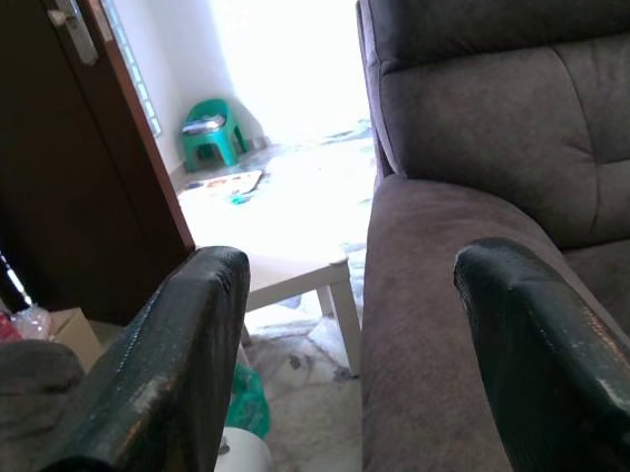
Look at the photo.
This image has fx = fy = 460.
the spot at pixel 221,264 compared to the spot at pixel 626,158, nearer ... spot at pixel 221,264
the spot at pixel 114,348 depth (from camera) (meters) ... 0.064
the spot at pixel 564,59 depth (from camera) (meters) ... 0.674
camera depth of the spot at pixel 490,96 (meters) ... 0.681
